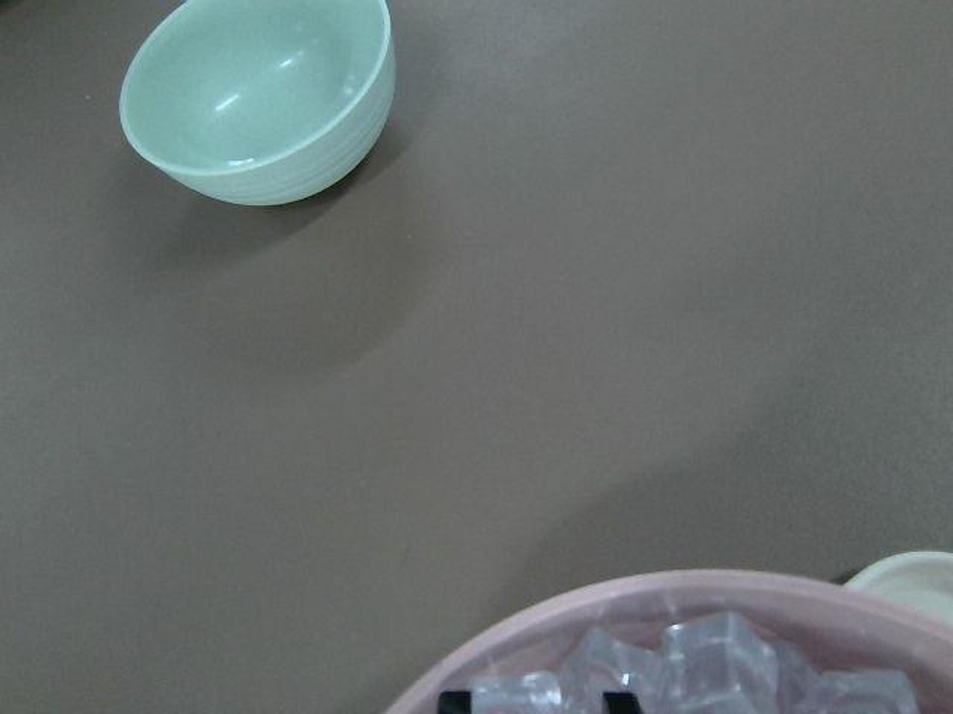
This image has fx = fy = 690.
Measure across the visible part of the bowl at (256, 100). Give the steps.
Actual size ~ 12.9 cm
Edge pixels: (119, 102), (390, 102)
Size in pixels = 390 - 119 = 271 px
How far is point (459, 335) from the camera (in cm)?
29.9
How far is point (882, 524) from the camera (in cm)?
23.5
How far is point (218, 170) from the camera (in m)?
0.291
